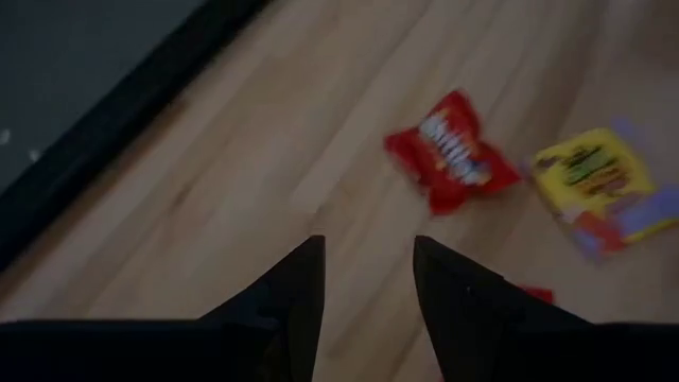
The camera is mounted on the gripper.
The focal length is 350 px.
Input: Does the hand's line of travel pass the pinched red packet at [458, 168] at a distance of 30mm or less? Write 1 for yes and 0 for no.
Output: 0
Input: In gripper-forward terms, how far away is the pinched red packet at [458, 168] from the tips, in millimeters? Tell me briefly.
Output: 129mm in the pointing direction.
